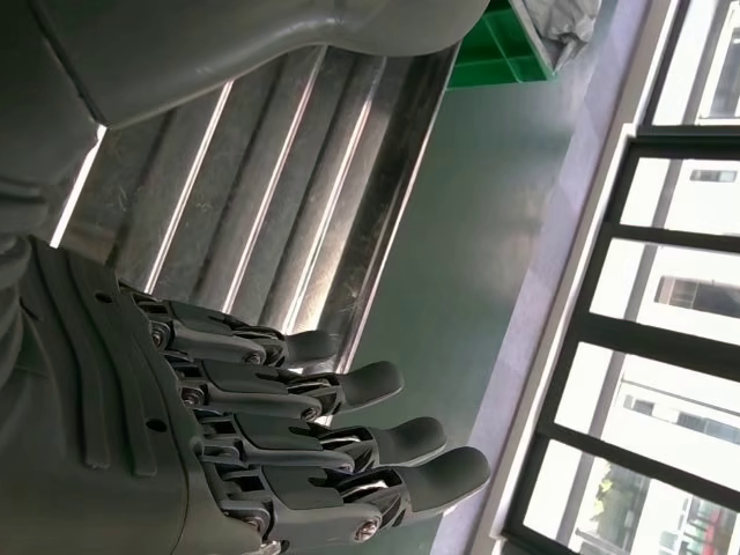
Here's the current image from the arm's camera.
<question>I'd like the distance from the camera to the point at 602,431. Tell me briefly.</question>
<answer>The depth is 2.59 meters.</answer>
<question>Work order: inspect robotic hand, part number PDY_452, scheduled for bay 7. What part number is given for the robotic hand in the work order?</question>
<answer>The part number is PDY_452.</answer>
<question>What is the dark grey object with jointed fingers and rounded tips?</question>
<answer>It is a robotic hand.</answer>
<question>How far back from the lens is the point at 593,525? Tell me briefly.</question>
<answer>2.48 meters.</answer>
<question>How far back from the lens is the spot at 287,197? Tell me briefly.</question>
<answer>It's about 0.28 meters away.</answer>
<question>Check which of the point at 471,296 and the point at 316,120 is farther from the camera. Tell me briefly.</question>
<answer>Probably the point at 471,296.</answer>
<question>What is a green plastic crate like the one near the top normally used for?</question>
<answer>Holding and carrying items</answer>
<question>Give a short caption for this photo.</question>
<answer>Robot hand beside a ridged metal surface</answer>
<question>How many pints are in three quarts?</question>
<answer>Six pints</answer>
